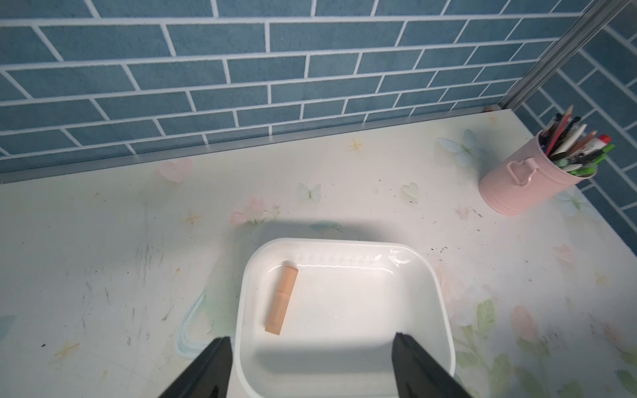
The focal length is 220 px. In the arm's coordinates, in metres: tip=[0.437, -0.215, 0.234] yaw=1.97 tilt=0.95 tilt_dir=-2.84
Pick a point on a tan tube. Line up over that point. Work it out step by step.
Tan tube: pixel (288, 278)
Where the gripper would land: (287, 337)
Error right in the image ≈ -0.002 m
Error up in the image ≈ 0.067 m
Image right, in the arm's axes = (cos(yaw), sin(yaw)) = (cos(1.97), sin(1.97)) = (-0.389, 0.921)
Image up, in the arm's axes = (-sin(yaw), cos(yaw)) = (-0.921, -0.389)
Move = error right · image right + error up · image up = -0.002 · (-0.389, 0.921) + 0.067 · (-0.921, -0.389) = (-0.061, -0.028) m
Target = tip + move = (0.437, -0.215) + (-0.061, -0.028) = (0.376, -0.243) m
Distance to move = √((-0.061)² + (-0.028)²) = 0.067 m
Lined up before the move (within 0.02 m)? 0.067 ≥ 0.02, so no
